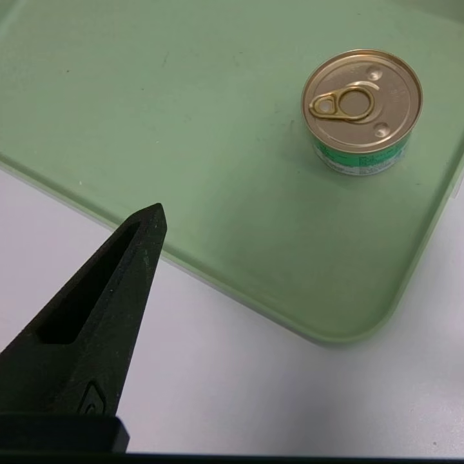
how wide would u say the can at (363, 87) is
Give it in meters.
about 0.064 m

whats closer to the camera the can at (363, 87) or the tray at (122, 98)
the can

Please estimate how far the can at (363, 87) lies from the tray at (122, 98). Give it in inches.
about 7.0 in

